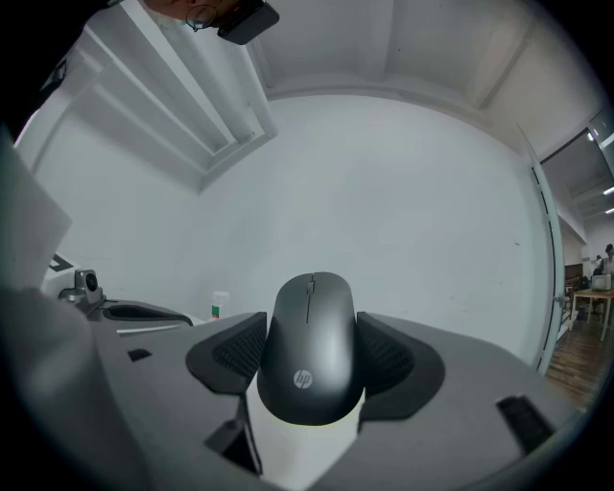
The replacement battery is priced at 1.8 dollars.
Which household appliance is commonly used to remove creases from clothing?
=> An iron
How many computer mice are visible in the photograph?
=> There is one computer mouse.
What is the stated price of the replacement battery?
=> 1.8 dollars
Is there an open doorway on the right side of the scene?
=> Yes, there is.
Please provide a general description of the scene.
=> A dark HP computer mouse is positioned between the black-padded jaws of a grey gripper, viewed through a wide-angle lens. Behind it is a room with plain white walls and a pale ceiling. On the right, a doorway leads to another area with a wooden floor and a table.
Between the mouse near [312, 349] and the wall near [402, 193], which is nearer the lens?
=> The mouse.
